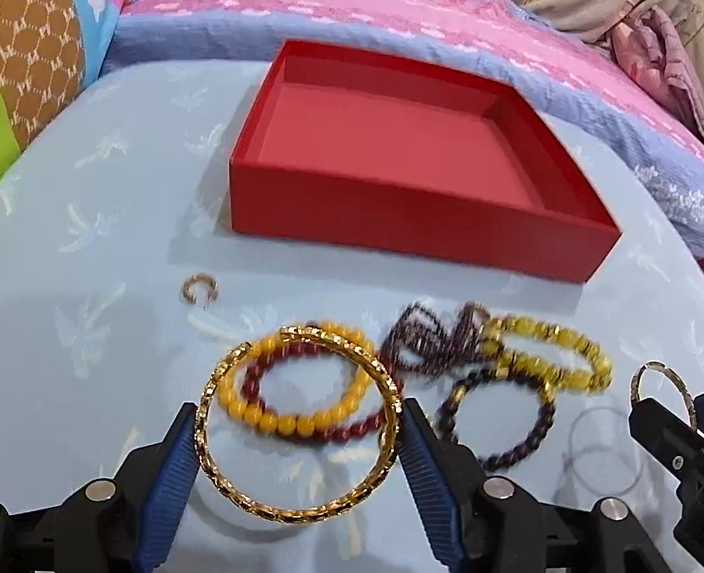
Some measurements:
Operator: Point (602, 94) is how far from the camera?
Robot: about 59.1 cm
Operator: Point (157, 423) vs point (354, 354): is the first one farther from the camera? Yes or no?
Robot: yes
Operator: Camera-to-point (65, 482) range?
Robot: about 12.5 cm
Operator: I'd like to know which is nearer the camera: point (384, 326) or point (206, 64).
Robot: point (384, 326)
Operator: How far does the camera sit from point (119, 34)?
Robot: about 40.2 cm
Operator: how far apart point (602, 94) and point (384, 326)
Robot: about 68.7 cm
Operator: Please compute the straight-line distance between point (354, 354) and point (119, 34).
Robot: about 53.0 cm
